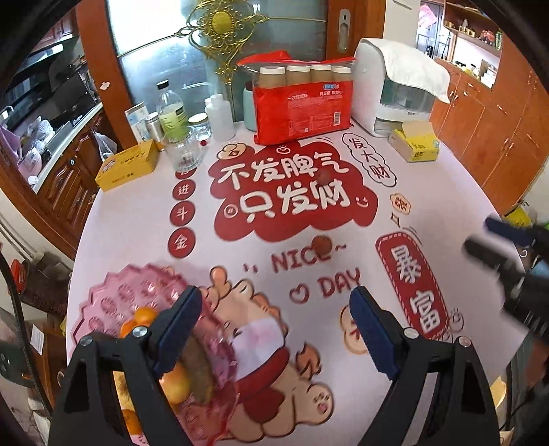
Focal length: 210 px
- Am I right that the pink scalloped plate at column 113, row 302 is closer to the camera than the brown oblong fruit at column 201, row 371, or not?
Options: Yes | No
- No
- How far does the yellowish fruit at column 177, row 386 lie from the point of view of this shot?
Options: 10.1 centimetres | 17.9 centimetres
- 17.9 centimetres
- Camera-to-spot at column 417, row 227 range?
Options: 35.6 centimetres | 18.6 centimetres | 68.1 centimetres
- 35.6 centimetres
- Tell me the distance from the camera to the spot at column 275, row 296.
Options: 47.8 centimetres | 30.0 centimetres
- 30.0 centimetres
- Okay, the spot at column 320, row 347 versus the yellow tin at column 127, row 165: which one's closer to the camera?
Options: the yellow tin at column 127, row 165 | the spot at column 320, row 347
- the spot at column 320, row 347
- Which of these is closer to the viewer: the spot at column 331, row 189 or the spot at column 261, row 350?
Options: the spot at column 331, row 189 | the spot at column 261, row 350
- the spot at column 261, row 350
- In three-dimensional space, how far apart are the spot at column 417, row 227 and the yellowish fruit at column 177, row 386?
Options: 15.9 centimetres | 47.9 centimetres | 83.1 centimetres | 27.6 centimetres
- 47.9 centimetres
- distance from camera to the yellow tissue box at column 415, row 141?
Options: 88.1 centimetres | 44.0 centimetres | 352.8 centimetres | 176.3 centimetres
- 44.0 centimetres
